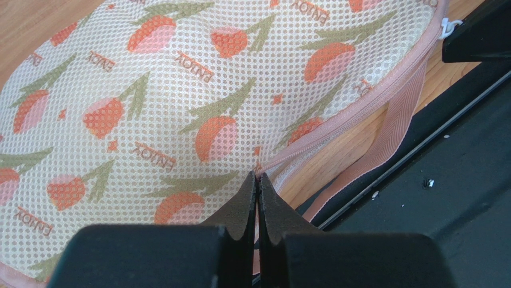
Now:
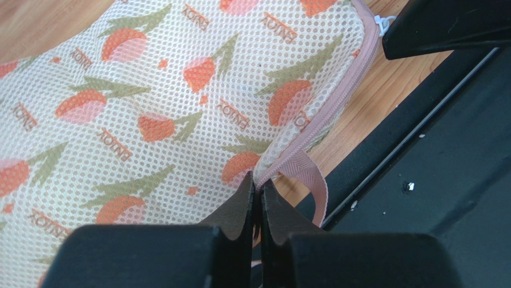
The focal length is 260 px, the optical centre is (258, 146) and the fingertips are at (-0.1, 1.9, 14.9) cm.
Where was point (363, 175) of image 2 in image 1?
[384, 168]
